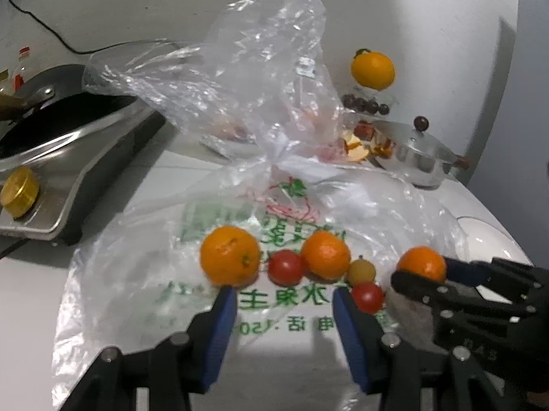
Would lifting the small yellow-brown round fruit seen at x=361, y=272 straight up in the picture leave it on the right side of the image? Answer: yes
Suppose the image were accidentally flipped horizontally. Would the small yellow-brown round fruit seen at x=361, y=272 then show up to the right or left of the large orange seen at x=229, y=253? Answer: left
